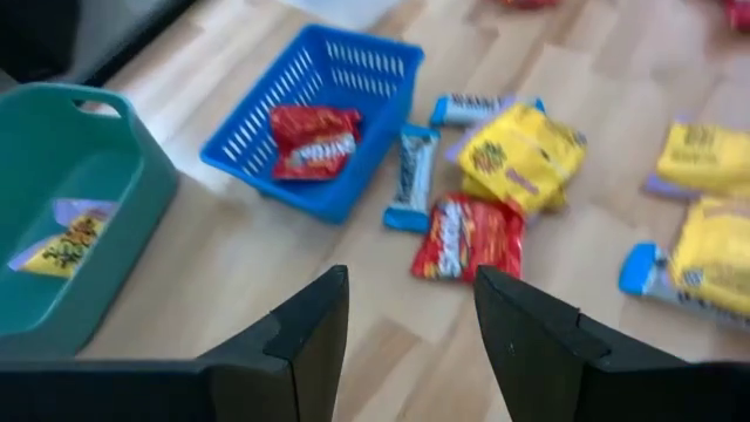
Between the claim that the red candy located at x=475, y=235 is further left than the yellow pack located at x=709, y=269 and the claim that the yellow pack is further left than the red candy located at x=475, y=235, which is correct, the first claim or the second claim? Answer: The first claim.
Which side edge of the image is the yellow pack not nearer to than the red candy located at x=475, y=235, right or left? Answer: Left.
